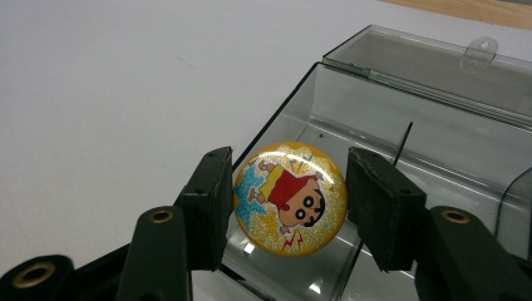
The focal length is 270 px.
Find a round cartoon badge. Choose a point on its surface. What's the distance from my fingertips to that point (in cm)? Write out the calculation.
Where the fingertips would meet: pixel (287, 166), depth ≈ 11.2 cm
Round cartoon badge: pixel (290, 195), depth ≈ 8.5 cm
Ahead = object depth - fingertip depth = 8.5 - 11.2 = -2.7 cm
Right of the fingertips ≈ -0.1 cm
Down from the fingertips ≈ 0.7 cm
Total distance = √(ahead² + right² + down²) = √((-2.7)² + (-0.1)² + 0.7²) = 2.8 cm
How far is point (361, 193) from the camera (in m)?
0.083
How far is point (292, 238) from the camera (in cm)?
8.1
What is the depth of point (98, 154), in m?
0.186
